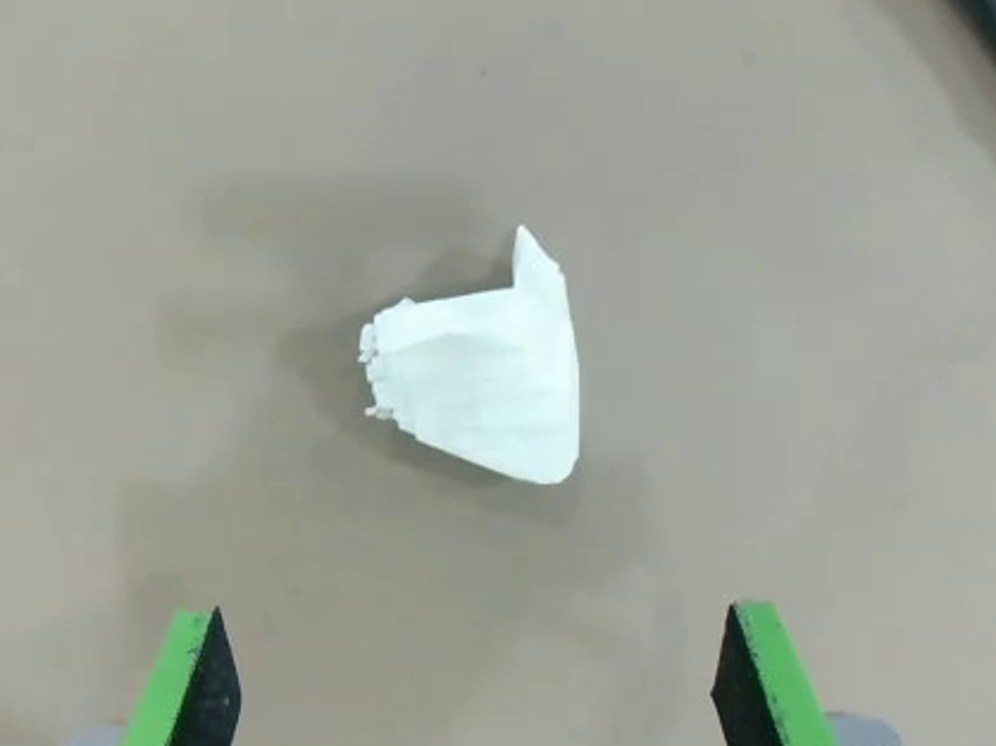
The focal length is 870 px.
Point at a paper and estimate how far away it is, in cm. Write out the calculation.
Position in the image: (472, 373)
Endpoints: (360, 355), (575, 355)
Size in pixels = 575 - 360 = 215 px
Real size: about 5.8 cm
Distance from the camera = focal length * real size / size in pixels = 870 * 5.8 / 215 = 23.5 cm
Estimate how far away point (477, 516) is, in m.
0.258
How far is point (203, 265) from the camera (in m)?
0.242
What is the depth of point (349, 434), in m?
0.251
